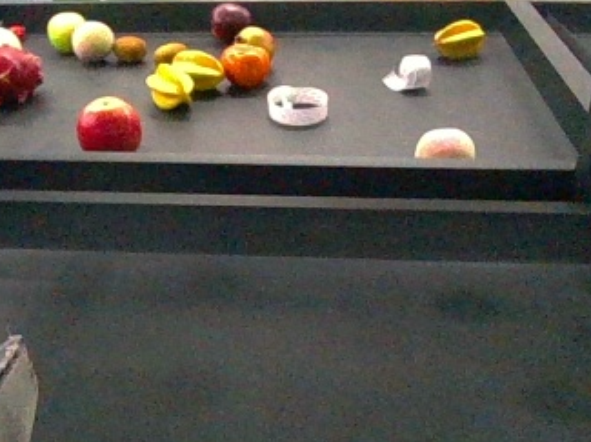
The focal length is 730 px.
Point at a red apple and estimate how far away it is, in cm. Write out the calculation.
Location: (108, 124)
Opposite edges: (77, 123), (140, 123)
Span in pixels = 140 - 77 = 63 px
Actual span ~ 9.2 cm
Distance = focal length * actual span / span in pixels = 730 * 9.2 / 63 = 106.6 cm
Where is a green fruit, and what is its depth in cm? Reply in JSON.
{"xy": [60, 30], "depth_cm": 145.0}
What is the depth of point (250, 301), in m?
0.793
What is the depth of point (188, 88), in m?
1.234
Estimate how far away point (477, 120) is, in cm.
116.7
